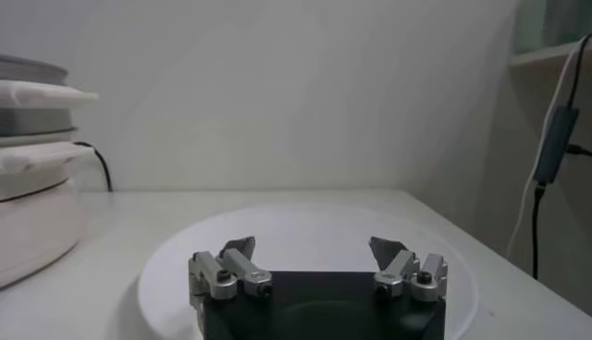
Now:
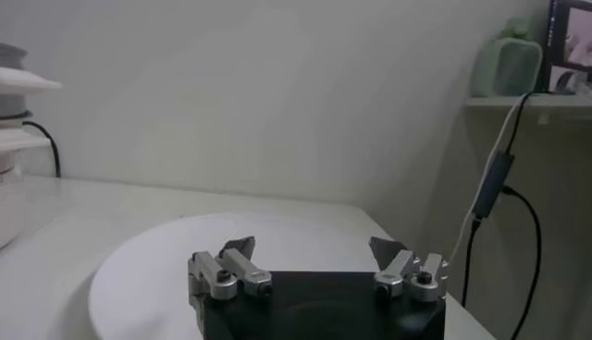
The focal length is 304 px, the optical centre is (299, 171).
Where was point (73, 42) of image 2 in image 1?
[109, 63]
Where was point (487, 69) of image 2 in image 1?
[532, 20]
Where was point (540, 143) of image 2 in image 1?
out of view
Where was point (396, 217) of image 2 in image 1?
[445, 197]
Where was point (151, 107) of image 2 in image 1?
[184, 114]
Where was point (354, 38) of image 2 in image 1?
[377, 13]
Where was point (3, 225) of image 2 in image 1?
[64, 233]
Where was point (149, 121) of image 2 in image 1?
[184, 128]
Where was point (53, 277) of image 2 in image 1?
[109, 277]
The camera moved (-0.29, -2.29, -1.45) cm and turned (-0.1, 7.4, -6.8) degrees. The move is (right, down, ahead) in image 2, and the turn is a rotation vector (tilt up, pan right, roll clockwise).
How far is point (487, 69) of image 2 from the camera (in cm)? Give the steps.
Same point in image 1: (532, 20)
Lens distortion: small
Corrected for the turn = (532, 20) rotated by (0.1, -7.4, 6.8) degrees = (489, 56)
Disparity in y = 56 − 69 = -13 px
Pixels from centre = 56 − 171 = -115 px
Depth = (focal length × move down − pixels from centre × move ahead) ÷ disparity = (304 × (-2.29) − (-115) × (-1.45)) ÷ (-13) = (-696.16 − 166.75) ÷ (-13) = -862.91 ÷ (-13) = 66.4 cm
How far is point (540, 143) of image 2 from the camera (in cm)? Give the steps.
Same point in image 1: out of view, so can't triangulate
Estimated depth ≈ 76.1 cm
